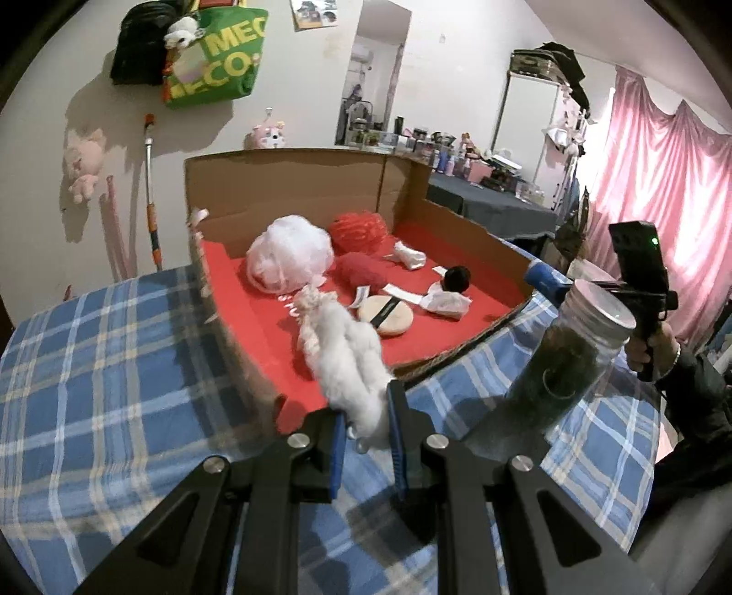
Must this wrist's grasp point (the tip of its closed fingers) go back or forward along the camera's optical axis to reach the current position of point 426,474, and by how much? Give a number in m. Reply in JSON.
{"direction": "back", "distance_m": 0.060}

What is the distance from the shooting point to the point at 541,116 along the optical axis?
1270mm

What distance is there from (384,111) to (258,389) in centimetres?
147.7

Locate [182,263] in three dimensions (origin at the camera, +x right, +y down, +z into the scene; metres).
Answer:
(-0.792, -0.231, 1.007)

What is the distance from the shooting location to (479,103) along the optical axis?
1.378 metres

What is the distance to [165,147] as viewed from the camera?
691 millimetres

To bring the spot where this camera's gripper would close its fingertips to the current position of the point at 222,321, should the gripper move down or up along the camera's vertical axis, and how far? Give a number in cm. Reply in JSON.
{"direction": "up", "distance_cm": 3.2}

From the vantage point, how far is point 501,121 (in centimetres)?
154.0

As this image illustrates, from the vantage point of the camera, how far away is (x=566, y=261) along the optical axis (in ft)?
6.015

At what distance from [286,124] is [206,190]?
3.140ft

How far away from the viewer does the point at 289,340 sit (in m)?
0.233

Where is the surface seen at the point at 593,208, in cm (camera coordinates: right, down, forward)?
(207.3, -99.4, 179.6)

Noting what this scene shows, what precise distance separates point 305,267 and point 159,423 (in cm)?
19.4

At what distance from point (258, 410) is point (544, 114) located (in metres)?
2.223

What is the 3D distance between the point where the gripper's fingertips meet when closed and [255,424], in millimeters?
91

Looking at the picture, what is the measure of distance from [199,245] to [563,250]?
237.8 cm

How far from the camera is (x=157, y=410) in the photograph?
15.3 centimetres

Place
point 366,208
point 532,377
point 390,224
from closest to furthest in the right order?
1. point 532,377
2. point 366,208
3. point 390,224

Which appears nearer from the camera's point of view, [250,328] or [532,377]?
[532,377]

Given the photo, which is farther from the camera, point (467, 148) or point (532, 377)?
point (467, 148)

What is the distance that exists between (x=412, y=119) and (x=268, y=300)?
147.3 cm

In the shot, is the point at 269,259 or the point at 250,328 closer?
the point at 250,328

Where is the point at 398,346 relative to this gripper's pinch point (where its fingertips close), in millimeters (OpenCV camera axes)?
(29, -9, 119)

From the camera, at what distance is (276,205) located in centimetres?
32.0

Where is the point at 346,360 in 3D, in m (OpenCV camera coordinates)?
(-0.008, 0.016, 0.103)

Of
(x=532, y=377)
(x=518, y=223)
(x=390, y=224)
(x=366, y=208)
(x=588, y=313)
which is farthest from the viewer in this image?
(x=518, y=223)

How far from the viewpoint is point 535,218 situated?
1.241m
